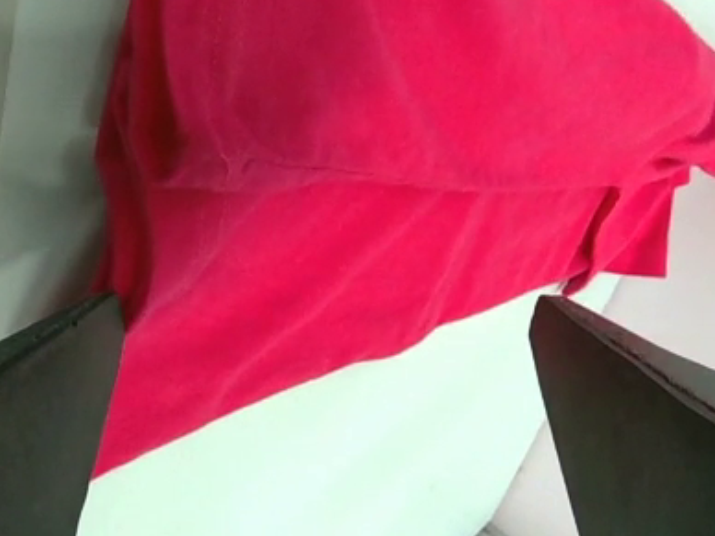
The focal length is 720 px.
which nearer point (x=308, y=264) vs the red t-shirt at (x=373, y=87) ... The red t-shirt at (x=373, y=87)
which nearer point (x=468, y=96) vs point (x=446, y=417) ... Point (x=468, y=96)
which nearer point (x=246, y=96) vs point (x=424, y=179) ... Point (x=246, y=96)
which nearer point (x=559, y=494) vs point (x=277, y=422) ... Point (x=277, y=422)
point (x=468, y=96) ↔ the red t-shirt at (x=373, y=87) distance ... 6.5 cm
